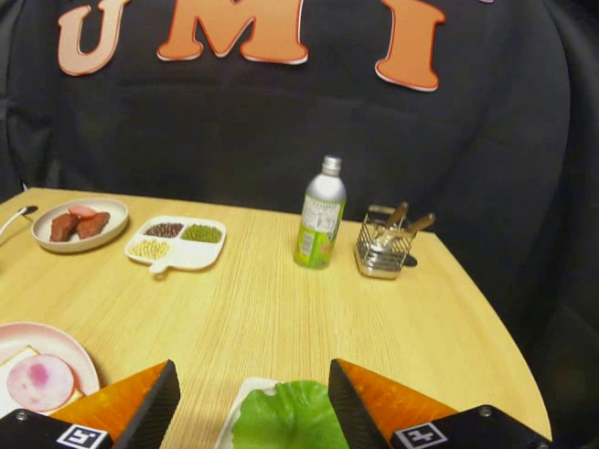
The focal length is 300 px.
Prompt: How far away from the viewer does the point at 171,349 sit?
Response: Approx. 28.0 centimeters

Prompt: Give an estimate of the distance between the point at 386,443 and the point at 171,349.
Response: Approx. 28.6 centimeters

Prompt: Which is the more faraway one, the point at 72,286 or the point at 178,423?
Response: The point at 72,286

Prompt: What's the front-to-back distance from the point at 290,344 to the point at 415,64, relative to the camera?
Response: Approx. 25.9 centimeters

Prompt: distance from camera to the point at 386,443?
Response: Approx. 6.3 centimeters

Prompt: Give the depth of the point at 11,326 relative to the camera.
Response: Approx. 19.9 centimeters

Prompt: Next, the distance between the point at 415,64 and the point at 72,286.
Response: Approx. 85.3 centimeters

